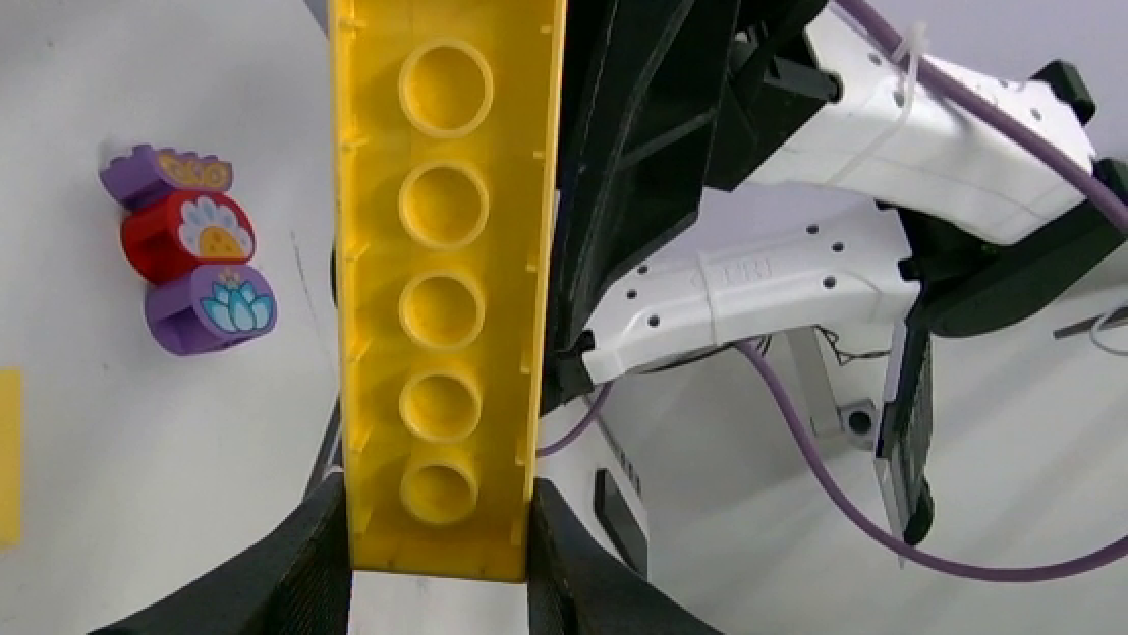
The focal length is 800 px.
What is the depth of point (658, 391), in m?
1.056
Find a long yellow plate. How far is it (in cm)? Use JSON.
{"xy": [442, 249], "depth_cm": 11.7}
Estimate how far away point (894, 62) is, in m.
0.328
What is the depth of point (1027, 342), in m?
0.926
